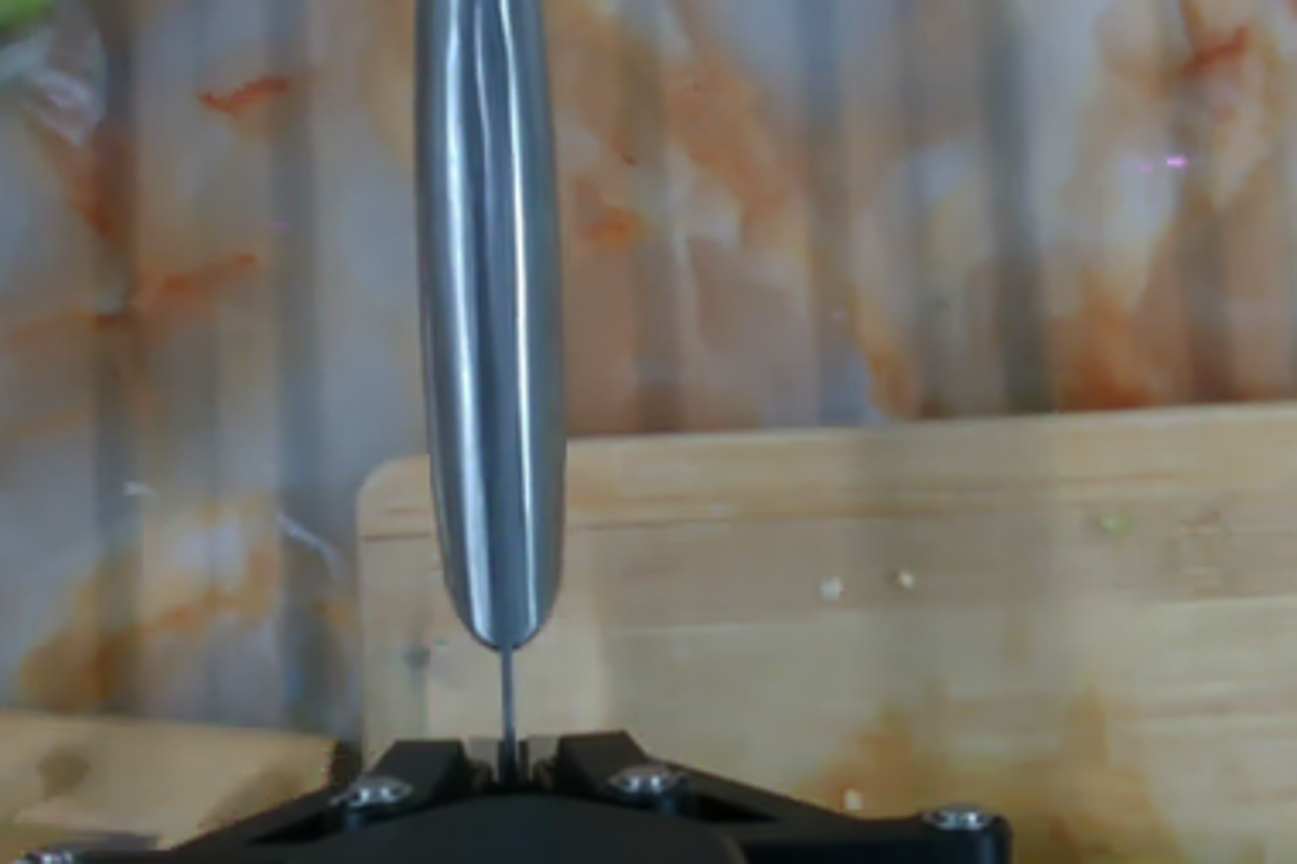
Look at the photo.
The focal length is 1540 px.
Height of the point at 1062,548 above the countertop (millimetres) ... 18
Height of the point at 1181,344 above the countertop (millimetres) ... 0
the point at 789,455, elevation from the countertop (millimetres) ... 17
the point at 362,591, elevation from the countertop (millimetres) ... 15
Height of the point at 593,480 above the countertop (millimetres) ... 18
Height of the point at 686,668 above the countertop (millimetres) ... 17
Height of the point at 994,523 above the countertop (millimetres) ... 18
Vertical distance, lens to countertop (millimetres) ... 341
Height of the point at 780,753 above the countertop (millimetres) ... 18
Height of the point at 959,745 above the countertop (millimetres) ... 18
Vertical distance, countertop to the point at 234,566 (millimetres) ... 0
